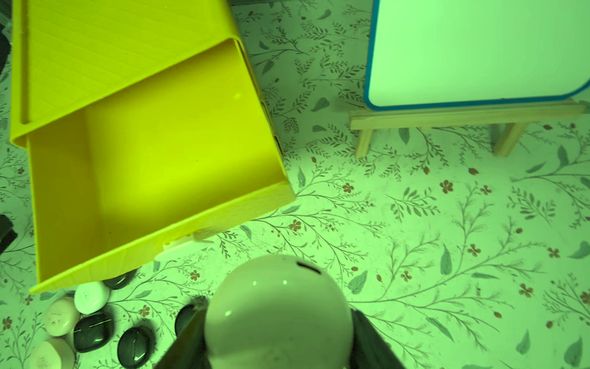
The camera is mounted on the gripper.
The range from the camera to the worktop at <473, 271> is thirty-two centimetres.
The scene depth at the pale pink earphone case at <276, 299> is seven centimetres.
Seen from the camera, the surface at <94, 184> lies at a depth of twenty-three centimetres.
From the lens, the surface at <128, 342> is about thirty-two centimetres away.
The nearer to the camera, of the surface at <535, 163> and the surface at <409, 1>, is the surface at <409, 1>.
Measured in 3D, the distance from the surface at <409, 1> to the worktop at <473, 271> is twenty-nine centimetres.
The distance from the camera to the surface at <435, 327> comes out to thirty-one centimetres.
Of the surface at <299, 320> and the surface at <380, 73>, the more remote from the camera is the surface at <380, 73>.
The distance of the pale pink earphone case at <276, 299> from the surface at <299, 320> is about one centimetre.
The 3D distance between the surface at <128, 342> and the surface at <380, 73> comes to forty-five centimetres.
